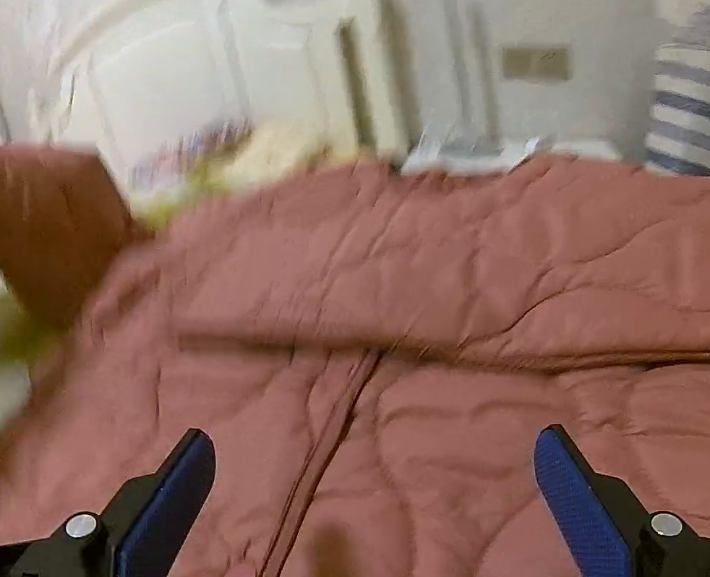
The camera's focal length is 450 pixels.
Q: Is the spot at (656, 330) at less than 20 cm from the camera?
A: Yes.
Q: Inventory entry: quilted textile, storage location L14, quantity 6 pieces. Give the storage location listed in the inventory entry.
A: L14
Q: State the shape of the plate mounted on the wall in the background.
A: Rectangular
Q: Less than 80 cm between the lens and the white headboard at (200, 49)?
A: No.
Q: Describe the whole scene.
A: A pink quilted item with a folded-over section fills most of the view, with two dark gripper fingers with blue pads at the bottom corners. Behind it are a cream panelled piece of furniture, a pale wall and some blurry colourful items. A striped fabric item is at the right edge.
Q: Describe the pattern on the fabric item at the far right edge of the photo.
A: It has alternating white and blue-grey horizontal stripes.
